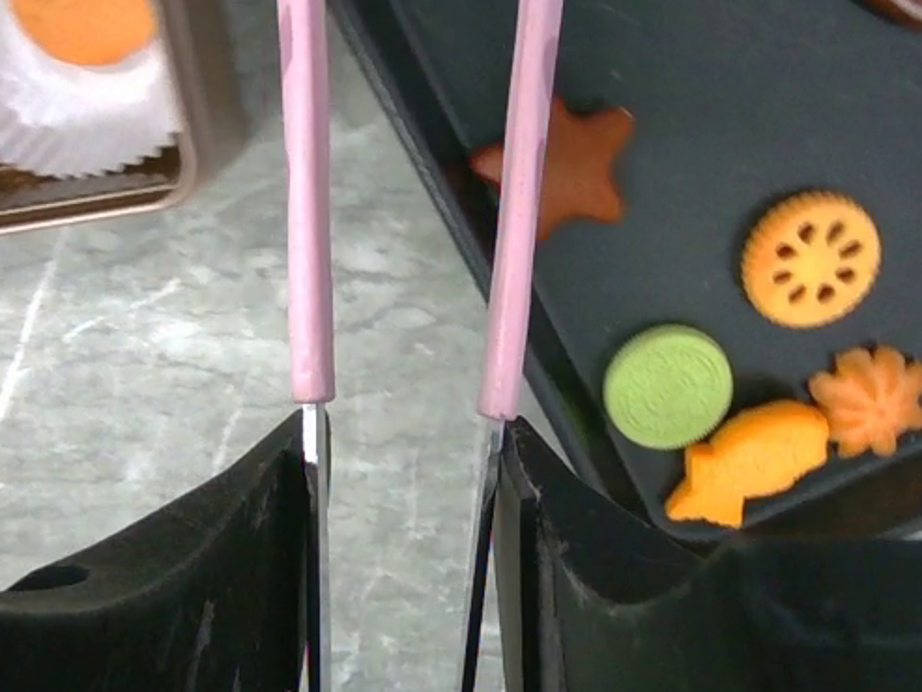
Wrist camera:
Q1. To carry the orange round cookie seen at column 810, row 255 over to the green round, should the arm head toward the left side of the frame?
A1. yes

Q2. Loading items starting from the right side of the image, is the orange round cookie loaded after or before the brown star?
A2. before

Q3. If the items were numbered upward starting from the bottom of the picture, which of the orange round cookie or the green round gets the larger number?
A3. the orange round cookie

